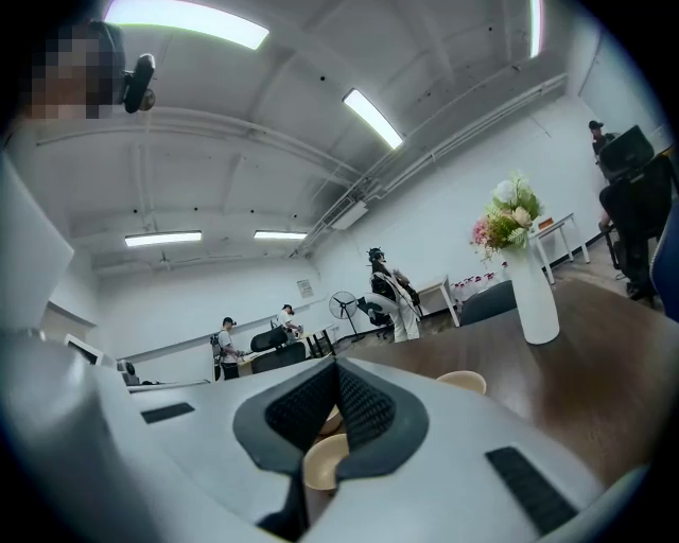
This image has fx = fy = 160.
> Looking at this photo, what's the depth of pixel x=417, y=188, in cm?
It's about 284.2 cm away.
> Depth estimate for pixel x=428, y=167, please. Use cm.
It's roughly 261.0 cm from the lens.
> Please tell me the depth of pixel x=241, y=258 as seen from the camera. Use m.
Approximately 3.500 m.
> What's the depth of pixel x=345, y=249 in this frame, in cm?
Estimated at 427.7 cm.
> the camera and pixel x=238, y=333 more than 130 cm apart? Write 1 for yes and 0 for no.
1
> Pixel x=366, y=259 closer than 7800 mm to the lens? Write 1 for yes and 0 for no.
1
